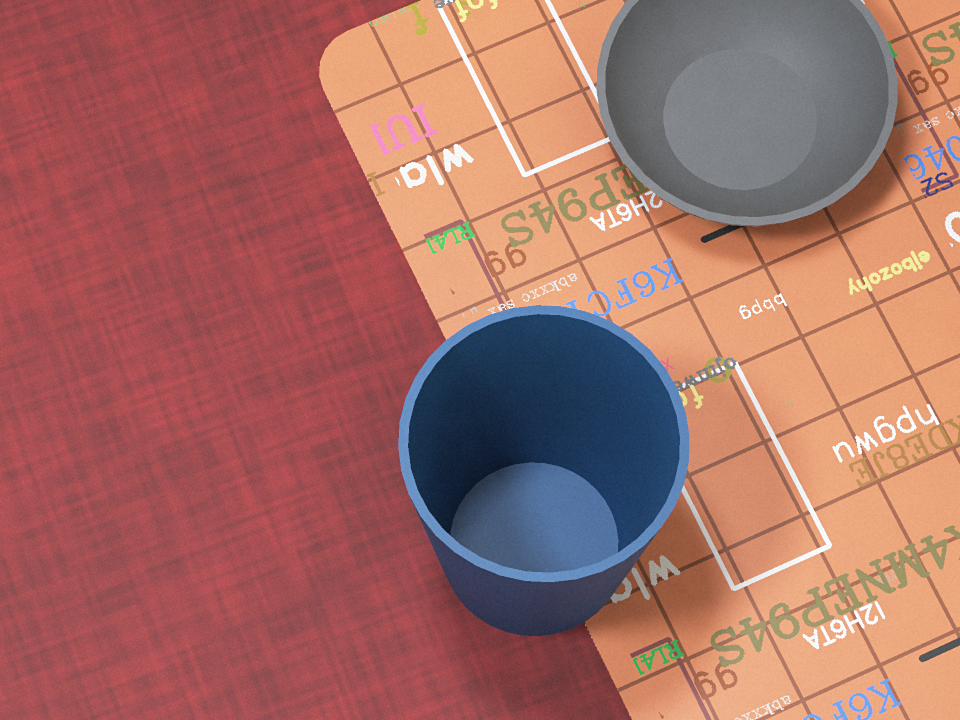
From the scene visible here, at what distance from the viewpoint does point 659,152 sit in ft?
4.01

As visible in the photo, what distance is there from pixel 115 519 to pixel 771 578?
0.22 m

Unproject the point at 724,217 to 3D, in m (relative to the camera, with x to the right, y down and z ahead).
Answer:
(0.083, -0.048, 1.187)

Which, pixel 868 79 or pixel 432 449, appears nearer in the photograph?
pixel 432 449

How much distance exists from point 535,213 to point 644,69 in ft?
0.21

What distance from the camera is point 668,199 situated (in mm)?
1189

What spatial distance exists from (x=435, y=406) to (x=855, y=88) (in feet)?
0.71

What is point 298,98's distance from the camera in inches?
48.67

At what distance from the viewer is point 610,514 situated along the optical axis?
118.1 centimetres

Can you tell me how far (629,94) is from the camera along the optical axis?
1.22 metres

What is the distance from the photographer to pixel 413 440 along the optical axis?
1.09 m

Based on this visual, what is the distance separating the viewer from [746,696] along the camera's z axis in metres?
1.17

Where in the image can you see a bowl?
[747,103]

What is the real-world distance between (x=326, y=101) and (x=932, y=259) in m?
0.22

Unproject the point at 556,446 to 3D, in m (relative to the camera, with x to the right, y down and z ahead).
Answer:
(0.026, 0.029, 1.174)

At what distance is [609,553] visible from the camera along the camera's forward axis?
3.861 ft

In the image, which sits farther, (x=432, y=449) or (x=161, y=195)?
(x=161, y=195)
